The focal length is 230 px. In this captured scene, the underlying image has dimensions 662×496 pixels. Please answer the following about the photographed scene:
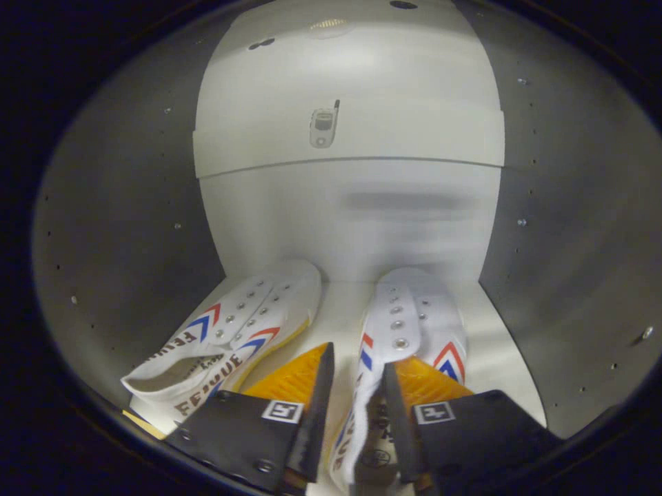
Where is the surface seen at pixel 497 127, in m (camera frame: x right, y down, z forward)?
(0.155, -0.143, 0.146)

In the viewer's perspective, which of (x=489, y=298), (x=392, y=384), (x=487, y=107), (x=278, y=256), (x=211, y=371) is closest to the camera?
(x=392, y=384)

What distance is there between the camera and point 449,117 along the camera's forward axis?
0.516ft

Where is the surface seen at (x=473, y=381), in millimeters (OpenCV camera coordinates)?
(100, 115, 113)

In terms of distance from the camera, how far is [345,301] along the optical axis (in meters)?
0.239

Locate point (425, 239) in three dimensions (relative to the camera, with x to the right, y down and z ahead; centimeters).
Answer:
(9.9, -1.1, 22.4)

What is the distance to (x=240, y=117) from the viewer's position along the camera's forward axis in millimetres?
195

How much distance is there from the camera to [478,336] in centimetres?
15.4

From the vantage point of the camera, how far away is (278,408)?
0.062 metres

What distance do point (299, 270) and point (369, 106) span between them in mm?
204

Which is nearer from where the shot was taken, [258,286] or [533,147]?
[533,147]

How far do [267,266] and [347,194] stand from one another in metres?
0.134

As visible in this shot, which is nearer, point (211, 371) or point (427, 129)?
point (211, 371)

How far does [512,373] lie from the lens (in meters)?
0.104

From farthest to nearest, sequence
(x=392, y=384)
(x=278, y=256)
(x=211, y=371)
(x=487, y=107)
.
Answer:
(x=278, y=256) > (x=487, y=107) > (x=211, y=371) > (x=392, y=384)

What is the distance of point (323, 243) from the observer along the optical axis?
0.252 m

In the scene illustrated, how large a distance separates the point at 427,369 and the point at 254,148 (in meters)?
0.263

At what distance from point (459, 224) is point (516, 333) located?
13.8cm

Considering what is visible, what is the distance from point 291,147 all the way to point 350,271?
170 millimetres

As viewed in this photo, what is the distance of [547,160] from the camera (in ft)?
0.294

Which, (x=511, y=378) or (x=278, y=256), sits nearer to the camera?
(x=511, y=378)

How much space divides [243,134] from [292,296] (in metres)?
0.200

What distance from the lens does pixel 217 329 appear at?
0.514 feet
